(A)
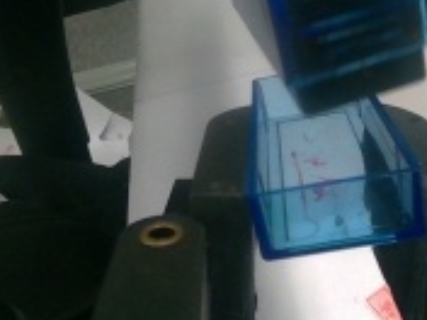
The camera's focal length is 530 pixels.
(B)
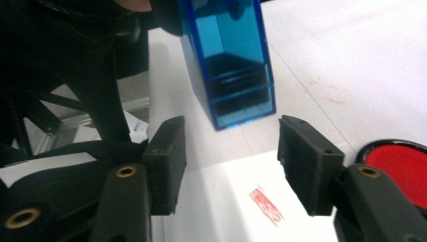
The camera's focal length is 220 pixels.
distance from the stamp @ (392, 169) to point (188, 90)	0.233 m
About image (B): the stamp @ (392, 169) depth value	0.174 m
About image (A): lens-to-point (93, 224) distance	0.307 m
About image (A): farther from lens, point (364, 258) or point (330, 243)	point (364, 258)
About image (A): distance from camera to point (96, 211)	0.317 m
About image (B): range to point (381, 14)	0.345 m
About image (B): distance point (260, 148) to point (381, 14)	0.319 m
